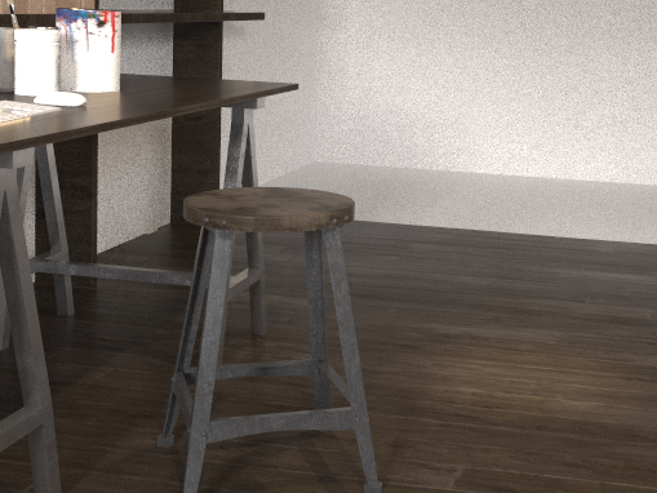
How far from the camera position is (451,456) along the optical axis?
91.1 inches

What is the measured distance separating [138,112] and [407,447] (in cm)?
85

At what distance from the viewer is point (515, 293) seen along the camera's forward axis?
3560 millimetres

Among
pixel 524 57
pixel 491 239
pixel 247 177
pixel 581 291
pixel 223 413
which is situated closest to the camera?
pixel 223 413

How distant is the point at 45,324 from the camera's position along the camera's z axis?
10.4ft

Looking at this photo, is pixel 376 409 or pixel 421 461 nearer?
pixel 421 461

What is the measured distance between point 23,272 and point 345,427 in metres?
0.63

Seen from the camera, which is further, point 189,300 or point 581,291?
point 581,291

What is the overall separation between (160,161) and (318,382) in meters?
2.15

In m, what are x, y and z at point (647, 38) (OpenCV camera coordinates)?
(1.62, -1.06, 5.64)

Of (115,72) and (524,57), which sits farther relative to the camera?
(524,57)

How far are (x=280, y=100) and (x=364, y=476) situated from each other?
3625mm

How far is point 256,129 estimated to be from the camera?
5.35 m

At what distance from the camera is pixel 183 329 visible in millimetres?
2283

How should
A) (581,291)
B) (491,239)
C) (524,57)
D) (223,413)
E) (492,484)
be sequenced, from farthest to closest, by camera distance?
(524,57)
(491,239)
(581,291)
(223,413)
(492,484)

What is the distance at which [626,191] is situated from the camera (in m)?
5.56

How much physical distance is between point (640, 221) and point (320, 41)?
7.10 ft

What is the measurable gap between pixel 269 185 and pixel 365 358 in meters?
2.64

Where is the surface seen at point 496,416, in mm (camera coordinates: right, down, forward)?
(369, 371, 2531)

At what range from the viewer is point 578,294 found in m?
3.56

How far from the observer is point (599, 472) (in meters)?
2.23

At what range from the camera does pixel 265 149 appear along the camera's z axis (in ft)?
18.0

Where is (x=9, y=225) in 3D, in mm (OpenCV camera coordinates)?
(-499, -37, 1872)
